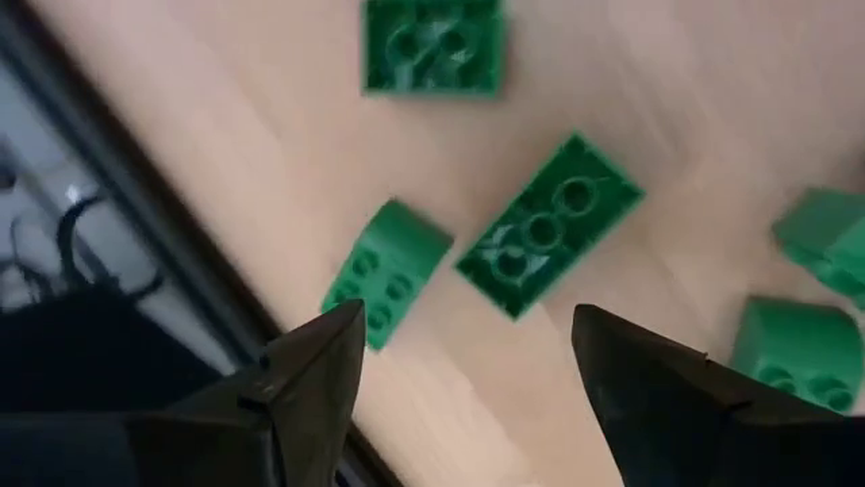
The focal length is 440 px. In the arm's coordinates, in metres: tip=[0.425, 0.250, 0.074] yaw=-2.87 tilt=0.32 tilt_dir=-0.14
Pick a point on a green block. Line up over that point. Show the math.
Green block: at (581, 195)
Where the gripper would land: (505, 270)
Offset right in the image ≈ 0.024 m
Offset up in the image ≈ 0.027 m
Image right, in the arm's axes = (cos(yaw), sin(yaw)) = (cos(-2.87), sin(-2.87)) = (-0.963, -0.268)
Image up, in the arm's axes = (-sin(yaw), cos(yaw)) = (0.268, -0.963)
Move = offset right * image right + offset up * image up = 0.024 * (-0.963, -0.268) + 0.027 * (0.268, -0.963) = (-0.016, -0.032) m
New position = tip + move = (0.425, 0.250) + (-0.016, -0.032) = (0.409, 0.218) m
Length of the move = sqrt((-0.016)^2 + (-0.032)^2) = 0.036 m
Lined up before moving (within 0.02 m)? 0.036 >= 0.02, so no
